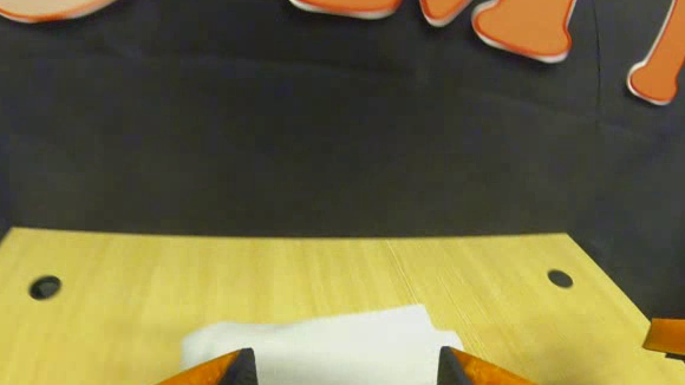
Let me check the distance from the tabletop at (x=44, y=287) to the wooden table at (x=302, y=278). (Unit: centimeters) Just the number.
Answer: 32.8
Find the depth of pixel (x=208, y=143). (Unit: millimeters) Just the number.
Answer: 428
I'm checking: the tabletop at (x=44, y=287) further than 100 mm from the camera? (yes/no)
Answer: Yes
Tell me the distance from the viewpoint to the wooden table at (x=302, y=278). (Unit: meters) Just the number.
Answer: 0.400
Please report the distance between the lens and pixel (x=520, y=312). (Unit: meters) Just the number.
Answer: 0.370
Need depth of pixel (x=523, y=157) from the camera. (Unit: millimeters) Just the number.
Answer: 538
